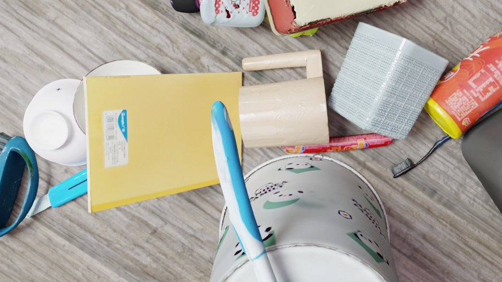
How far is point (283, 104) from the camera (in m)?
0.572
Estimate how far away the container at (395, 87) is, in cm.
58.7
